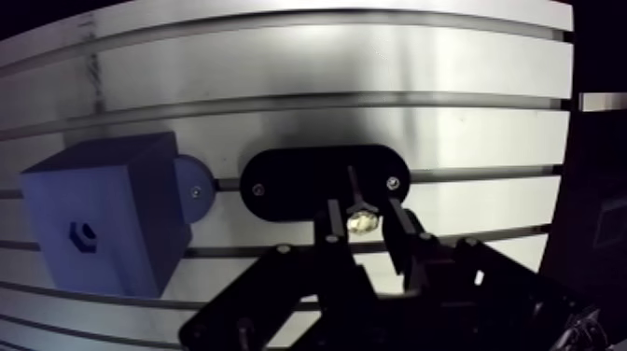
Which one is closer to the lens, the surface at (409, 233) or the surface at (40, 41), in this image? the surface at (409, 233)
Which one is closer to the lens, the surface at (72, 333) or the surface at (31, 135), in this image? the surface at (31, 135)
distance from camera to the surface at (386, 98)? around 212 mm
